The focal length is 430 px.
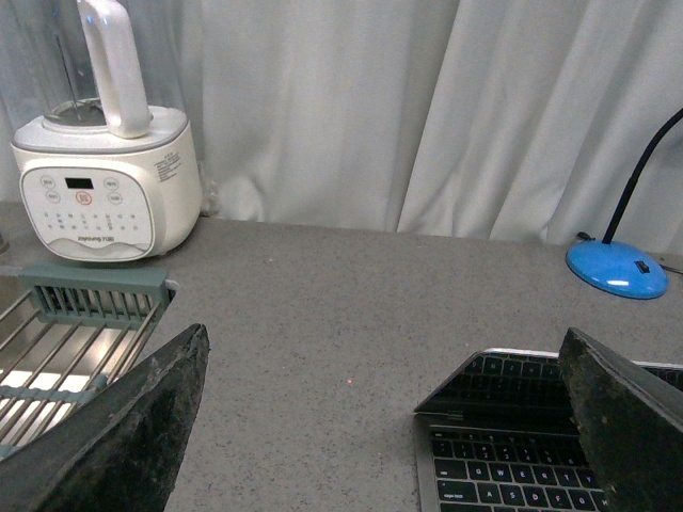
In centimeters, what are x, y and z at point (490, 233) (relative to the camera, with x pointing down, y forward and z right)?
(-5.0, 72.2, 25.3)

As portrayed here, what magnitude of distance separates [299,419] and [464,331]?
236 mm

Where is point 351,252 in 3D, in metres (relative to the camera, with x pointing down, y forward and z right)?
(-0.016, 0.665, 0.016)

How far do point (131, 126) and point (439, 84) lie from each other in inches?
15.94

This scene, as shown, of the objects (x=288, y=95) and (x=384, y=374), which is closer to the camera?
(x=384, y=374)

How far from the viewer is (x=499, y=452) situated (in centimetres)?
38.4

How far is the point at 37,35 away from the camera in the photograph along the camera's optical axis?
0.550 metres

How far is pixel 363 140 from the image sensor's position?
2.096 ft

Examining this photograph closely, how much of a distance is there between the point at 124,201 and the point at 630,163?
726 mm

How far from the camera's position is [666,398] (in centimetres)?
7.5

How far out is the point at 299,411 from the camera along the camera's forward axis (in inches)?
16.45

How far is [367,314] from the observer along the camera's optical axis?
0.543m

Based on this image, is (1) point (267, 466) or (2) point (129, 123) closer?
(1) point (267, 466)

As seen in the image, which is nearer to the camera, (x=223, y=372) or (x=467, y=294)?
(x=223, y=372)

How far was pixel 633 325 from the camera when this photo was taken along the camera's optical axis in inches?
21.83

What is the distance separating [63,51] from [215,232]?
313mm

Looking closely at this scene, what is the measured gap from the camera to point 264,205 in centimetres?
73.6
